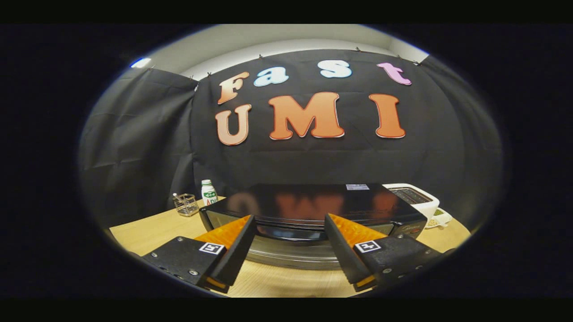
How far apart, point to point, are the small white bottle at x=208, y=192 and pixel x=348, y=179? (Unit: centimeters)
65.0 cm
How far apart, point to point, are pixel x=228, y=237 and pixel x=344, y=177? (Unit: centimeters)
70.0 cm
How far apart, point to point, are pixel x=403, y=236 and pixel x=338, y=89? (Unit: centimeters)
78.9 cm
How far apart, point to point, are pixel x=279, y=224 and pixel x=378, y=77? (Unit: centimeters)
91.0 cm
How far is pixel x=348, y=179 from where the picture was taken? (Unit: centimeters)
71.2 cm
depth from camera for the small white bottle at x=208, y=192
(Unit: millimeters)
478 mm
